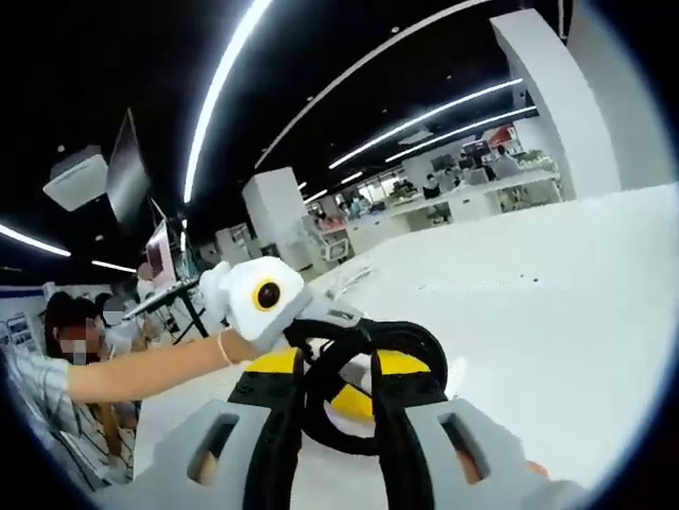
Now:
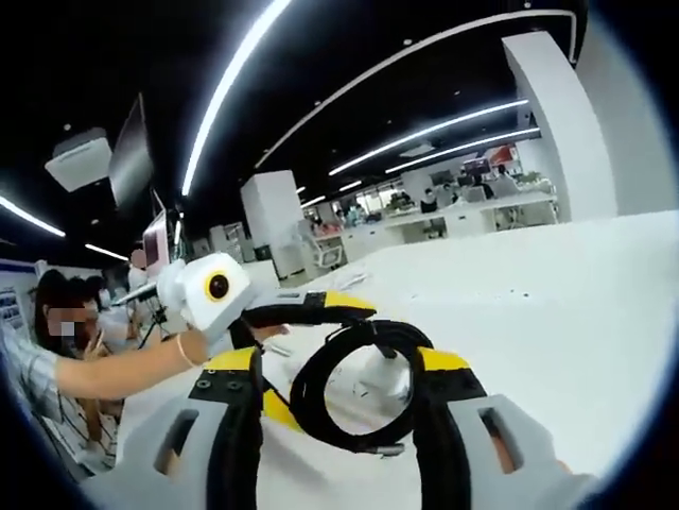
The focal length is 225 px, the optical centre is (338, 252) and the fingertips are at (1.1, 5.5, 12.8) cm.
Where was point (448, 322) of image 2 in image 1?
[456, 314]
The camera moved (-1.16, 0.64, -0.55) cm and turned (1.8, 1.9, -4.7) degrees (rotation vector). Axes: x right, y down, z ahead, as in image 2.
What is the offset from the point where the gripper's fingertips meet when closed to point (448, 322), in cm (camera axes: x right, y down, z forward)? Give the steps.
In image 1: (456, 314)
Lens distortion: too large to triangulate
Depth ≈ 29.7 cm
Right of the camera ≈ 16.5 cm
Down from the camera ≈ 10.6 cm
Offset = (right, down, depth) - fingertips = (16.5, 10.6, 29.7) - (1.1, 5.5, 12.8) = (15.4, 5.1, 16.9) cm
Would the fingertips close on that exact spot? no
